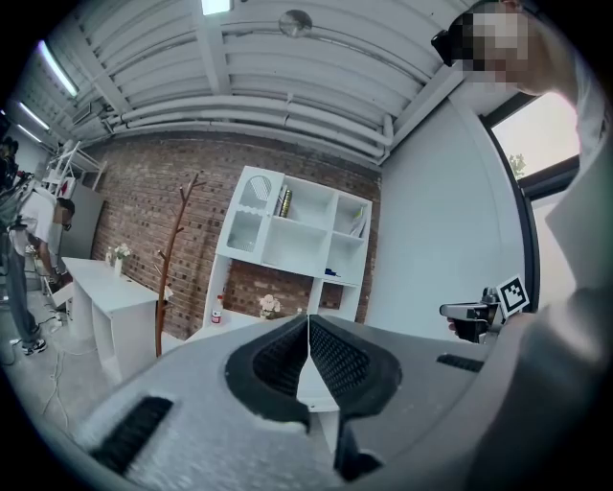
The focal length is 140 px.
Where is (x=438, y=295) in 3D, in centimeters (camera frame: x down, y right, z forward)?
(30.7, 79.1, 66.7)

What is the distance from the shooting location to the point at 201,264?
1088mm

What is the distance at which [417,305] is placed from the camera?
79.3 cm

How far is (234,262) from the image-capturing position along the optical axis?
1.137 m

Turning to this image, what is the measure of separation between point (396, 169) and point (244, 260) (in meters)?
1.659

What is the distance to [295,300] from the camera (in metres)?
1.178

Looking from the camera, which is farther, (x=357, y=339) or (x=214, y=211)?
(x=214, y=211)

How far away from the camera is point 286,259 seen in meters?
1.143

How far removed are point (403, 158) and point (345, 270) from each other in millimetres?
1283

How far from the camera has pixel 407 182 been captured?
3.639ft

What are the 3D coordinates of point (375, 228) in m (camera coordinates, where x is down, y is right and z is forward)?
(-0.168, 0.716, 1.410)

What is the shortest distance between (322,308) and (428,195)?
1.217 meters

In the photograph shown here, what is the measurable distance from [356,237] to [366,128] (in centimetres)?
97.9

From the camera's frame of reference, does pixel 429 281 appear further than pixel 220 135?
No

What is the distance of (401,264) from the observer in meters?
1.029

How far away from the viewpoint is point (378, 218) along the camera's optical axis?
1435 mm

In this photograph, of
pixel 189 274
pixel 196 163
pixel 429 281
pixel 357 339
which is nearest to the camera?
pixel 357 339

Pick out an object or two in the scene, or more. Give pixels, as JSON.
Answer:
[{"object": "blue pack", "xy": [330, 272]}]
